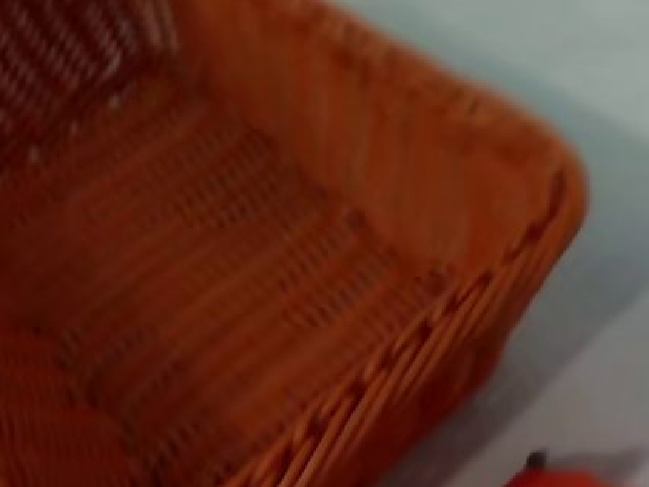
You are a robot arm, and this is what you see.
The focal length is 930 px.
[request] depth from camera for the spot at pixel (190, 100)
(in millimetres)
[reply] 514 millimeters
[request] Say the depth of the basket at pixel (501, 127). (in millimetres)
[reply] 355 millimeters
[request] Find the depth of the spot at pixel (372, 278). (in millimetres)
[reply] 437 millimeters
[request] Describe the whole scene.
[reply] A large orange-brown woven basket fills most of the view, and the visible part of its inside looks empty. It rests on a pale grey surface, with a bright red-orange object with a dark tip partly visible at the bottom right. The picture is rather dim and blurry.
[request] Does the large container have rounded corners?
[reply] Yes, it does.
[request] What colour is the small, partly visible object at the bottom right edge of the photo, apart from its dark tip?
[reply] It is bright red-orange.
